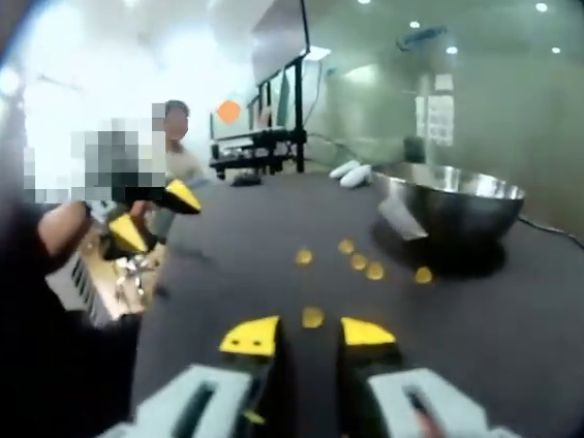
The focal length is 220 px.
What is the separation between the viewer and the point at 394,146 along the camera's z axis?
2.468 ft

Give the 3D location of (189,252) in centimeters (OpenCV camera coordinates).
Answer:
(-13.3, 4.3, 25.7)

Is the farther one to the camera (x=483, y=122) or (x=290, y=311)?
(x=483, y=122)

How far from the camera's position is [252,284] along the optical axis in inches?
7.68

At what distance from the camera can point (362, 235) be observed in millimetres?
281

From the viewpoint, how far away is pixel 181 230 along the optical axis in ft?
1.068

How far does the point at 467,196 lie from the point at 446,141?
1.863 feet

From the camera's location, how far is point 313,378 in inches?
4.01

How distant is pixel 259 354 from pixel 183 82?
3.770m

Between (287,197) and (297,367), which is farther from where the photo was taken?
(287,197)

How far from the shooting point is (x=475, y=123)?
39.5 centimetres

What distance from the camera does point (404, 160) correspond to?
28.43 inches

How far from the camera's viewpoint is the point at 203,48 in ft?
8.008

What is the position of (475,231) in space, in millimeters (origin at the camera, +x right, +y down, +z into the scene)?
(159, 11, 139)

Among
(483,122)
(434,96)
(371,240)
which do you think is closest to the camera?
(371,240)

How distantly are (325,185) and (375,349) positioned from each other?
533 millimetres

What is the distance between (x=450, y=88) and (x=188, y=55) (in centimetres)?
365.7

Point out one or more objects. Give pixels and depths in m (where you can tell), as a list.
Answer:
- bowl (451,202): 0.139 m
- person (177,151)
- lone candy (312,317): 0.151 m
